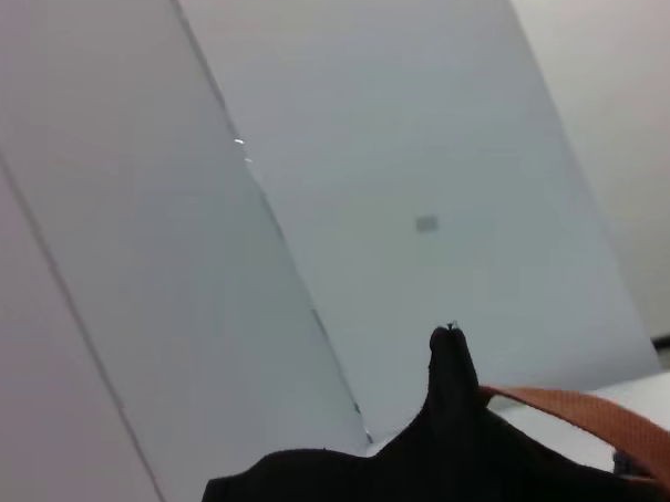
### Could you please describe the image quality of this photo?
The image is soft and slightly blurry, with the dark shape at the bottom showing little detail.

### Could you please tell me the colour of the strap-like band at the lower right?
Orange-brown

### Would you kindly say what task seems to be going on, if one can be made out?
No clear task visible

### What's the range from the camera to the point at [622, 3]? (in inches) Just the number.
96.9

